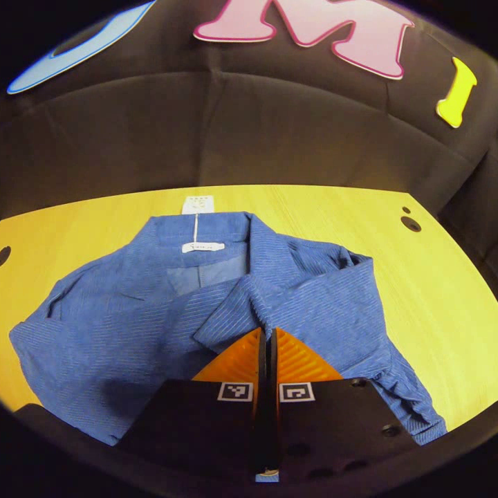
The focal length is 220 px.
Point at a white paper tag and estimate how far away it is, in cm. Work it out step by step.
Pixel: (194, 246)
Endpoints: (181, 248), (224, 245)
Size in the image = sqrt((224 - 181)^2 + (248 - 245)^2) = 43 px
True size: about 5.4 cm
Depth = focal length * true size / size in the image = 220 * 5.4 / 43 = 27.6 cm
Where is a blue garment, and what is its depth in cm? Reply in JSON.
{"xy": [144, 313], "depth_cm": 19.2}
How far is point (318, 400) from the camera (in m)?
0.063
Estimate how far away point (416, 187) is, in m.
0.486
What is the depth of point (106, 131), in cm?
20.5
